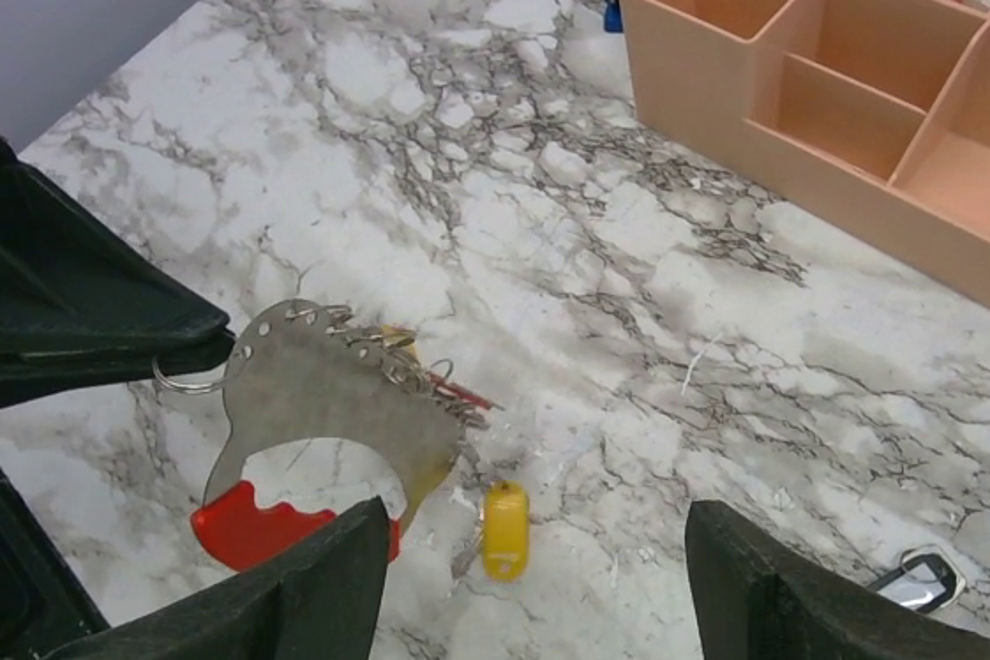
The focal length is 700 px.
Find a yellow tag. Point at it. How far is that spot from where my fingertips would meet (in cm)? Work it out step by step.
Where the fingertips would meet: pixel (536, 512), depth ≈ 14.9 cm
Yellow tag: pixel (507, 503), depth ≈ 33.2 cm
Ahead = object depth - fingertip depth = 33.2 - 14.9 = 18.3 cm
Right of the fingertips ≈ -2.2 cm
Down from the fingertips ≈ 1.8 cm
Straight-line distance = sqrt(ahead^2 + right^2 + down^2) = sqrt(18.3^2 + (-2.2)^2 + 1.8^2) = 18.5 cm
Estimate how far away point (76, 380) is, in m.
0.18
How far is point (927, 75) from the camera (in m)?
0.33
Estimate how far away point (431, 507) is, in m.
0.36
